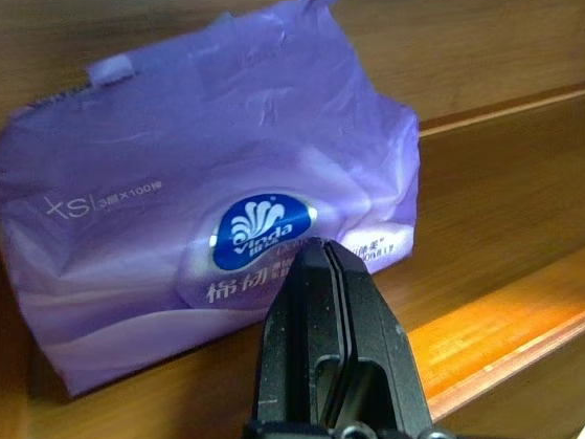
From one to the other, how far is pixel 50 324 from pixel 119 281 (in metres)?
0.019

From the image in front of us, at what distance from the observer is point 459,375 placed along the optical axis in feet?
0.348

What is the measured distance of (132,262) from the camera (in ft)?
0.311

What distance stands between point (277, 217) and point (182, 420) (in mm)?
56

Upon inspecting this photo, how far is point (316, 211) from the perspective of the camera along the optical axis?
110mm

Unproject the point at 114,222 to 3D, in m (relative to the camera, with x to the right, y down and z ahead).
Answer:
(-0.045, 0.001, 0.105)

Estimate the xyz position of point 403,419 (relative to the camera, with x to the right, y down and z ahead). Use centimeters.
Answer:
(1.8, 3.2, 6.5)

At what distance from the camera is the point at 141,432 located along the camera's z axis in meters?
0.101

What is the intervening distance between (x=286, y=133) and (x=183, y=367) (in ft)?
0.231

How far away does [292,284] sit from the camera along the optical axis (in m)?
0.092

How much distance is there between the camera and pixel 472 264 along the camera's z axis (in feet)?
0.478

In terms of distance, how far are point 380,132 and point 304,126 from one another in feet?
0.090

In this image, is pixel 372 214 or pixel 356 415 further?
pixel 372 214

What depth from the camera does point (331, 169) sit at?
117 millimetres

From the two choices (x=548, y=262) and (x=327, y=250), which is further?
(x=548, y=262)

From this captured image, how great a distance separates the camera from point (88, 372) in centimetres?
10.5

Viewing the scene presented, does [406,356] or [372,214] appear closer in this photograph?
[406,356]

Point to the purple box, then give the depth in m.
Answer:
(170, 207), 0.109 m
